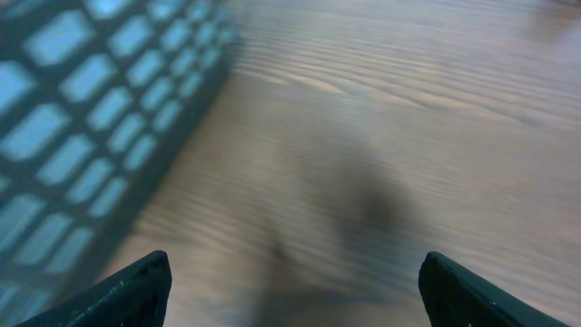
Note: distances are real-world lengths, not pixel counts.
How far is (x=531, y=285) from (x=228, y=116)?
26.8 centimetres

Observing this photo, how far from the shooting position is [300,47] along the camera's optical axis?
0.33 metres

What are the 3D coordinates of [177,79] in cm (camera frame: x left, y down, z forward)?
(8.6, -6.3, 21.8)

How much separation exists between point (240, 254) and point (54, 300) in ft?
0.35

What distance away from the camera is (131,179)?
20.0cm

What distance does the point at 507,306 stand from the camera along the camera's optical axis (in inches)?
2.40

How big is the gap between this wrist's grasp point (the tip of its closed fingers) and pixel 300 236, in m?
0.12

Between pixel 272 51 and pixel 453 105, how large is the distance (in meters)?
0.20

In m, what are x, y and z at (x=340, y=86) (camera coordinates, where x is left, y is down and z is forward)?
(-0.049, -0.078, 0.298)

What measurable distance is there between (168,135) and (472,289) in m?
0.22

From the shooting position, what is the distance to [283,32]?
13.80 inches

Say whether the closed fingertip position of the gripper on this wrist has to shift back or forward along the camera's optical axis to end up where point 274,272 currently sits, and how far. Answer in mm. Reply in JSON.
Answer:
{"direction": "forward", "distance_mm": 108}

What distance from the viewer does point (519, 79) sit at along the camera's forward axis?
0.29m

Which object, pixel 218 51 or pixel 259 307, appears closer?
pixel 259 307

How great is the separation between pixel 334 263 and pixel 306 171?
7.8 centimetres

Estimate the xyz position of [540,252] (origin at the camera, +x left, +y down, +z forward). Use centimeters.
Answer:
(-17.3, 6.1, 20.3)

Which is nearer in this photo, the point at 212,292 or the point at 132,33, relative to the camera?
the point at 132,33

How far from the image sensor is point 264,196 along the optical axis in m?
0.23

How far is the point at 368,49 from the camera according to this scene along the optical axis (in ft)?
1.07

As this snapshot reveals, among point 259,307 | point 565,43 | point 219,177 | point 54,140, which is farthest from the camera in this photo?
point 565,43

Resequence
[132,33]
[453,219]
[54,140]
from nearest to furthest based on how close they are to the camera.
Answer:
[54,140] < [132,33] < [453,219]

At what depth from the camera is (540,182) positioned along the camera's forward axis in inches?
9.13

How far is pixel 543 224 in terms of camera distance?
213 mm

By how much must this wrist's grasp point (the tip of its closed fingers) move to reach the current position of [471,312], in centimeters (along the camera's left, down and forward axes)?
(-4.3, 0.1, -2.6)

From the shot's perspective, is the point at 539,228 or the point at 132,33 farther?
the point at 539,228

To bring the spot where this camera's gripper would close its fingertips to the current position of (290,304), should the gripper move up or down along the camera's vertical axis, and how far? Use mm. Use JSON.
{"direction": "down", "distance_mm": 58}

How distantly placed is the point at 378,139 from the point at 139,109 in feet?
0.62
